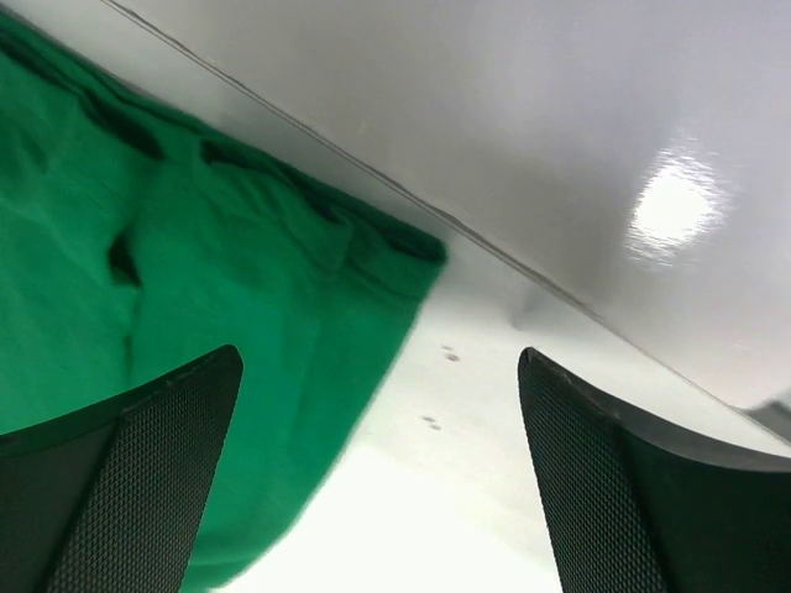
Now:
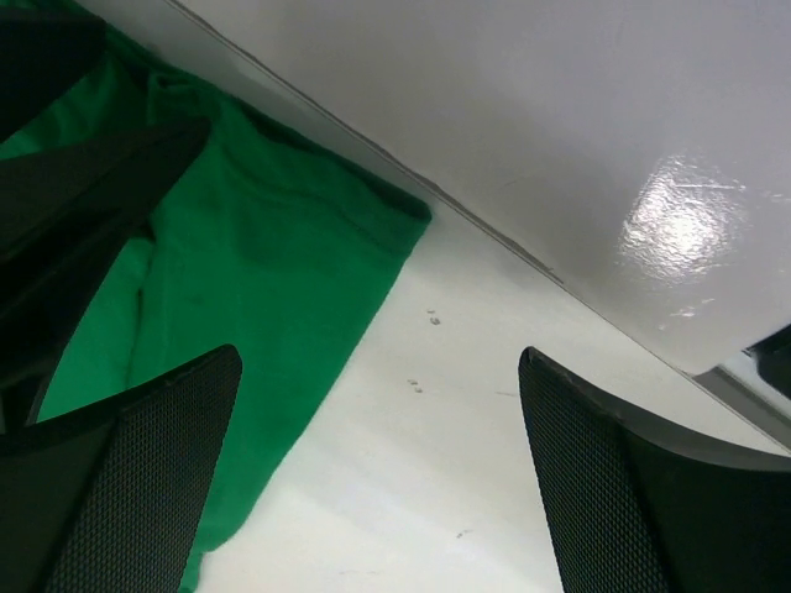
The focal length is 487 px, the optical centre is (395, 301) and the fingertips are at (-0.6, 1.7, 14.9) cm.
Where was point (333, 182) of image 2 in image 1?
[338, 225]
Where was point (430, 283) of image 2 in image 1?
[448, 322]
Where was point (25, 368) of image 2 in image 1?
out of view
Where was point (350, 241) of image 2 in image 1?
[359, 287]
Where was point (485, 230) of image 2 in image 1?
[505, 260]
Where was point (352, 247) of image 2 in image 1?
[362, 293]
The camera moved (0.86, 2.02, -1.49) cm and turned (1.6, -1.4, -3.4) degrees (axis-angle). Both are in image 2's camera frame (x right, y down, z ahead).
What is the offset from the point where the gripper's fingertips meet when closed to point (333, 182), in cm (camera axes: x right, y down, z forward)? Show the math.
Match in image 1: (338, 225)
Lens distortion: small
With the camera's turn undone = (338, 225) rotated by (-1.6, 1.4, 3.4) degrees = (354, 236)
Shift in y = 236 - 182 = 54 px
Pixels from centre = 236 - 301 = -65 px
Depth = (focal length * move down - pixels from centre * move ahead) / shift = (487 * 2.02 - (-65) * (-1.49)) / 54 = (983.74 - 96.85) / 54 = 886.89 / 54 = 16.4 cm
Right of the camera = (x - centre x) * depth / focal length = (333 - 395) * 16.4 / 487 = -2.1 cm
Down from the camera = (y - centre y) * depth / focal length = (182 - 301) * 16.4 / 487 = -4.0 cm
Offset = (right, down, depth) - fingertips = (-2.1, -4.0, 16.4) - (-0.6, 1.7, 14.9) = (-1.5, -5.7, 1.5) cm
Between the fingers? no
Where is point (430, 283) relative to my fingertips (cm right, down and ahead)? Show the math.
Match in image 1: (448, 322)
Lens distortion: small
With the camera's turn undone = (448, 322) rotated by (-1.6, 1.4, 3.4) degrees = (458, 339)
Shift in y = 339 - 283 = 56 px
Pixels from centre = 339 - 301 = 38 px
Depth = (focal length * move down - pixels from centre * move ahead) / shift = (487 * 2.02 - 38 * (-1.49)) / 56 = (983.74 - (-56.62)) / 56 = 1040.36 / 56 = 18.6 cm
Right of the camera = (x - centre x) * depth / focal length = (430 - 395) * 18.6 / 487 = 1.3 cm
Down from the camera = (y - centre y) * depth / focal length = (283 - 301) * 18.6 / 487 = -0.7 cm
Offset = (right, down, depth) - fingertips = (1.3, -0.7, 18.6) - (-0.6, 1.7, 14.9) = (1.9, -2.4, 3.7) cm
Between the fingers? no
